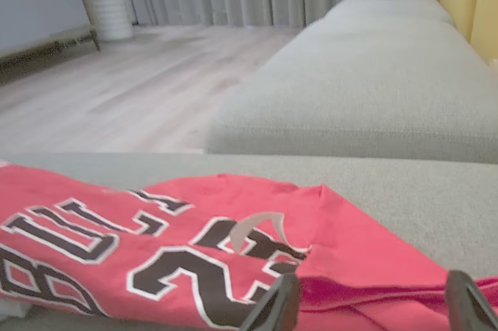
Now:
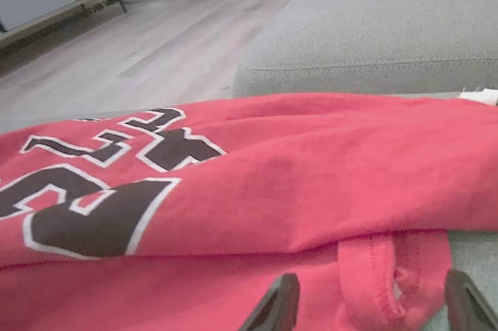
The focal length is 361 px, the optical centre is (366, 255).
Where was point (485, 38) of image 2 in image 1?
[411, 117]
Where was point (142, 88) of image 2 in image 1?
[112, 124]
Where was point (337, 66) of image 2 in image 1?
[295, 129]
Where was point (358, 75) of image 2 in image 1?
[311, 137]
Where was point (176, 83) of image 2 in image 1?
[146, 124]
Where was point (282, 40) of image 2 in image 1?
[252, 104]
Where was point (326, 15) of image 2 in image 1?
[289, 88]
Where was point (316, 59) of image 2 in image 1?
[278, 122]
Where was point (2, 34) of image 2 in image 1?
out of view
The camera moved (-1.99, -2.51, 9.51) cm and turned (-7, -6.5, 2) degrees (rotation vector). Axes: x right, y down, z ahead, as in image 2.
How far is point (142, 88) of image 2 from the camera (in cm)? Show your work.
In image 1: (112, 124)
Lens distortion: too large to triangulate
Estimated depth ≈ 135.7 cm
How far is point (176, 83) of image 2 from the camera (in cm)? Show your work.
In image 1: (146, 124)
Lens distortion: small
With the camera's turn undone = (146, 124) rotated by (7, 6.5, -2) degrees = (184, 89)
Parallax in x = 184 - 176 = 8 px, too small to triangulate
Estimated depth ≈ 135.8 cm
